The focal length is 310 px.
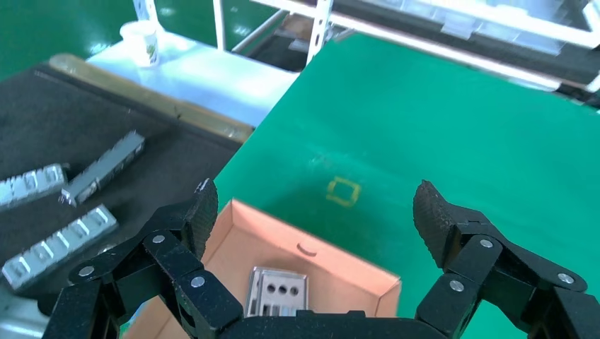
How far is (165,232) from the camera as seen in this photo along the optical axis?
0.360 ft

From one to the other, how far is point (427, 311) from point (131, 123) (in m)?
0.56

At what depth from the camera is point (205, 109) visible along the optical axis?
1.871ft

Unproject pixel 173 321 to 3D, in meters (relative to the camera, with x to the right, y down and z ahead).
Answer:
(-0.112, 0.131, 0.269)

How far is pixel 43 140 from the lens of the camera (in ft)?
1.55

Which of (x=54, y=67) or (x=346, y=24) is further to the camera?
(x=346, y=24)

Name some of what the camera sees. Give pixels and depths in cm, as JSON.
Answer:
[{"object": "box", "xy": [308, 239], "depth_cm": 28.9}]

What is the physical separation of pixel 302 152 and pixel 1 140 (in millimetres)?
456

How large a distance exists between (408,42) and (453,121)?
0.41m

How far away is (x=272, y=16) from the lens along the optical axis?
1479mm

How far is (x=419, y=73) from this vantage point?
23.26 inches

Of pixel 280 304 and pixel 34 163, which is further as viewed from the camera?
pixel 34 163

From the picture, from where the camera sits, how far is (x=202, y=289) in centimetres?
8.3

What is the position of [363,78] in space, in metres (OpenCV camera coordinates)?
(0.114, -0.173, 0.558)

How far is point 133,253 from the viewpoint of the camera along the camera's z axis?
4.08 inches

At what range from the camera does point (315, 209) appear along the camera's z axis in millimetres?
368

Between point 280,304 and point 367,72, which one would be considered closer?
point 280,304

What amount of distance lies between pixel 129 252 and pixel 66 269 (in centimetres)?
34.4
